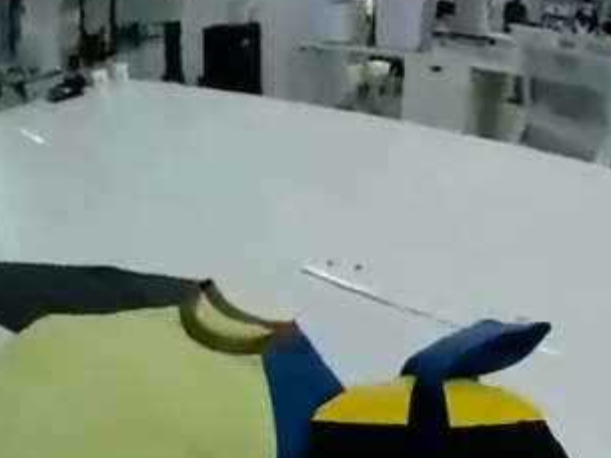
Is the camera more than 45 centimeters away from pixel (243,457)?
no
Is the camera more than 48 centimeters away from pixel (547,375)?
no
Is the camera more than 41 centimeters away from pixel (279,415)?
no
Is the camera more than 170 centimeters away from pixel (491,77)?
yes
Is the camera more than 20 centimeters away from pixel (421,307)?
yes
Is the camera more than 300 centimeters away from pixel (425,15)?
no
